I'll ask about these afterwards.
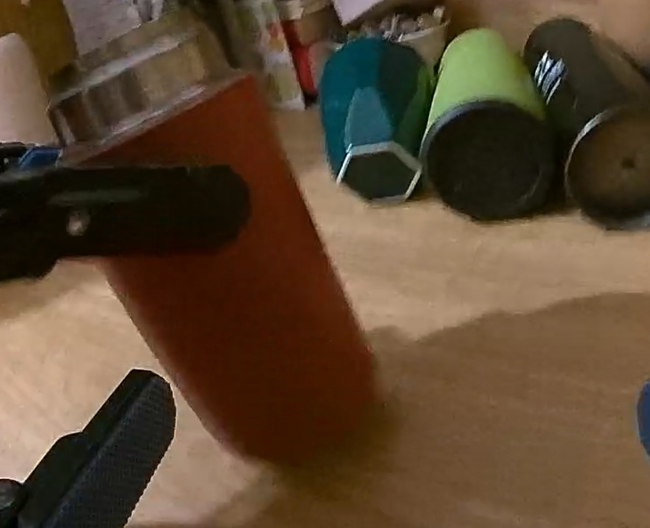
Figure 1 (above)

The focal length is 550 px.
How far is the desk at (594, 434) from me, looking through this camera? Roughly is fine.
roughly 15 centimeters

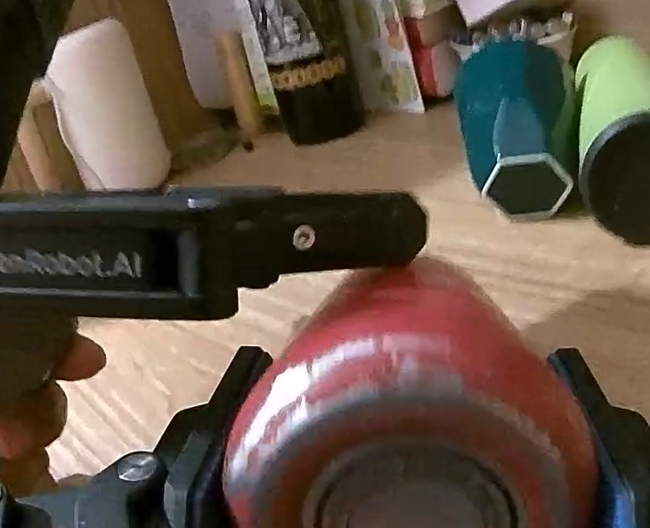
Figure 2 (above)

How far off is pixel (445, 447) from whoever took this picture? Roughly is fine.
roughly 7 centimeters

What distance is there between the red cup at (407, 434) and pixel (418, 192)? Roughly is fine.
roughly 27 centimeters

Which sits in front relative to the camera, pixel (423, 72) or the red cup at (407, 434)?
the red cup at (407, 434)

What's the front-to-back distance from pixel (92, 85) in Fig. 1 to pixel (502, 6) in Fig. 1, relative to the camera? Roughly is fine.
roughly 33 centimeters

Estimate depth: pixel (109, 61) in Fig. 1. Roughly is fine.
roughly 11 centimeters

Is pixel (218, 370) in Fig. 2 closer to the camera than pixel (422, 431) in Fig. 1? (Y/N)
N

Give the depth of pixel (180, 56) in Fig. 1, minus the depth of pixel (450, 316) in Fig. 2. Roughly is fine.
3 centimeters

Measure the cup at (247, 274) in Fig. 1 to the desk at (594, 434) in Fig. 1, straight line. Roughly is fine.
roughly 12 centimeters

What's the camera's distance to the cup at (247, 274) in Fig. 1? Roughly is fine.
roughly 13 centimeters

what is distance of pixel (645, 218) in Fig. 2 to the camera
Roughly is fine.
roughly 22 centimeters

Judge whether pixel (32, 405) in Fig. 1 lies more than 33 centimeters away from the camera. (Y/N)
N

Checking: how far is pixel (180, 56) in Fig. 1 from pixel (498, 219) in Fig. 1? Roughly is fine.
roughly 19 centimeters

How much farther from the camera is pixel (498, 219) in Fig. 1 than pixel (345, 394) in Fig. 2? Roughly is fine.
19 centimeters

